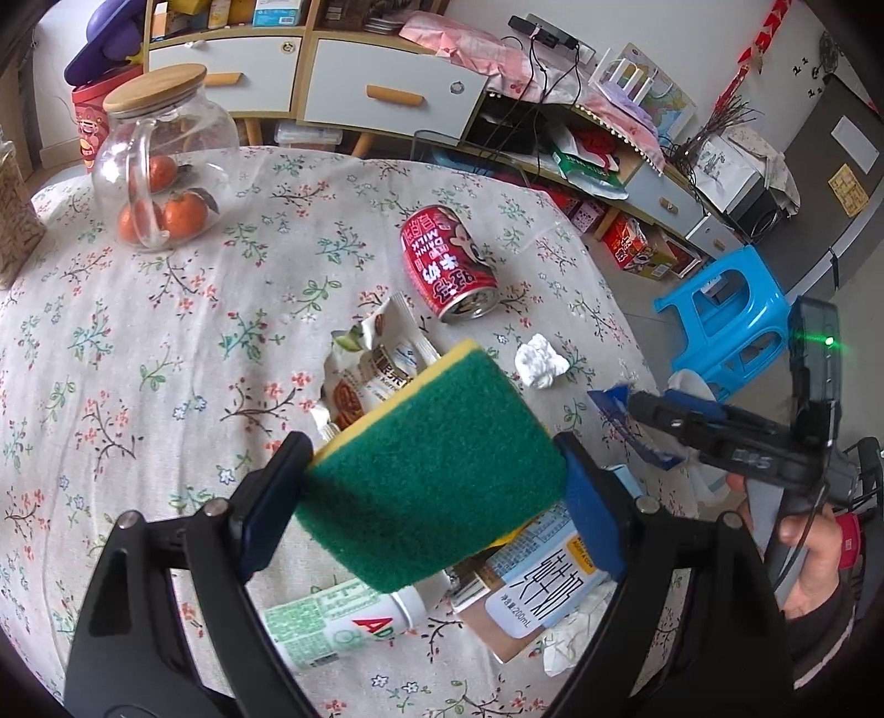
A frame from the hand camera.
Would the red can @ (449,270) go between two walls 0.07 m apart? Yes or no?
Yes.
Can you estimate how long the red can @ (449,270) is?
Roughly 9.2 cm.
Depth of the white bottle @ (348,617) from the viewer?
Roughly 10.7 cm.
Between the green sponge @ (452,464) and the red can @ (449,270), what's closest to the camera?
The green sponge.
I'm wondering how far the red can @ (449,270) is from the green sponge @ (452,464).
Roughly 15.6 cm.
